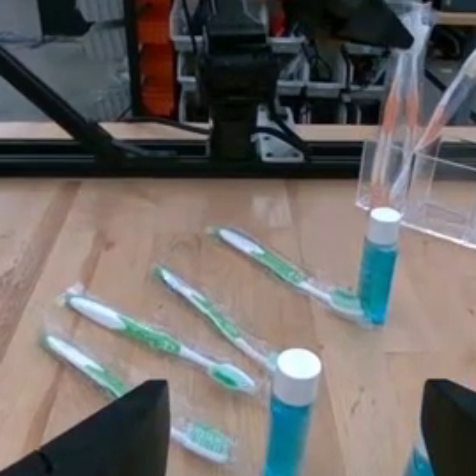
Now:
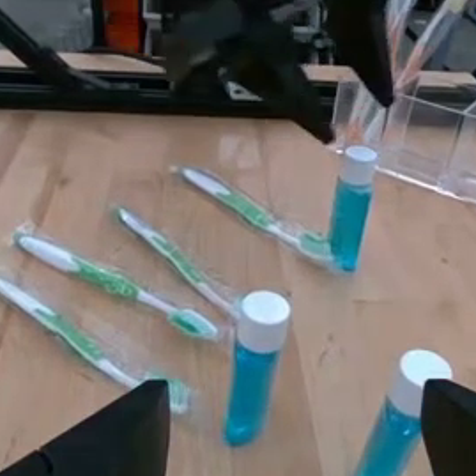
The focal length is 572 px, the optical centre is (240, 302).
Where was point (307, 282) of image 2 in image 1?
[338, 336]
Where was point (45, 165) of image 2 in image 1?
[91, 229]
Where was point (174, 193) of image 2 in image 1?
[211, 253]
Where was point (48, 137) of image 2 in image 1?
[94, 203]
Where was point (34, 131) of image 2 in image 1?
[81, 198]
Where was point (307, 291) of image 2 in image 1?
[338, 344]
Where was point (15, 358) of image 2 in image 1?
[68, 411]
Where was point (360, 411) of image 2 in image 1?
[391, 459]
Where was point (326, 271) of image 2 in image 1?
[356, 325]
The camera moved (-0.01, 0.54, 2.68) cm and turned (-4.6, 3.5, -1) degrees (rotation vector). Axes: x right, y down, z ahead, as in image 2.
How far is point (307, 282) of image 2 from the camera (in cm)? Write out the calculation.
In image 1: (338, 336)
Lens distortion: small
Without the rotation = (338, 336) rotated by (4.6, -3.5, 1) degrees = (302, 291)
Shift in y = 291 - 282 = 9 px, too small to triangulate
Depth ≈ 42.0 cm
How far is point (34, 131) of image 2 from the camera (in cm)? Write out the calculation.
In image 1: (81, 198)
Lens distortion: small
Without the rotation = (81, 198) rotated by (4.6, -3.5, 1) degrees = (42, 144)
Shift in y = 144 - 131 = 13 px
Pixels from centre = 144 - 302 = -158 px
Depth = (focal length · move down - pixels from centre · move ahead) / shift = (572 · 0.54 - (-158) · 2.68) / 13 = (308.88 - (-423.44)) / 13 = 732.32 / 13 = 56.3 cm
